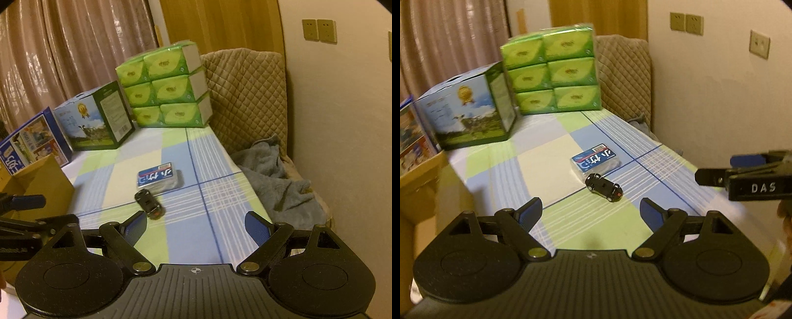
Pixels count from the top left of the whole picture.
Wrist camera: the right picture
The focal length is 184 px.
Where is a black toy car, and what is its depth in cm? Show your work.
Position in the image: (603, 187)
Edges: (586, 178), (621, 197)
Apparent size = √((621 − 586)² + (197 − 178)²) = 40 px
Real size ≈ 7.0 cm
Distance from the camera = focal length × real size / apparent size = 184 × 7.0 / 40 = 32.2 cm
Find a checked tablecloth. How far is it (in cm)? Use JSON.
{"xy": [556, 152], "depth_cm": 41.9}
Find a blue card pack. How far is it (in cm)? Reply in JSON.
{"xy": [596, 160], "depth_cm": 34.5}
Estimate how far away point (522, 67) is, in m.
0.46
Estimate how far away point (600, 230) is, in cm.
27.0
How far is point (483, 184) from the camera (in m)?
0.36
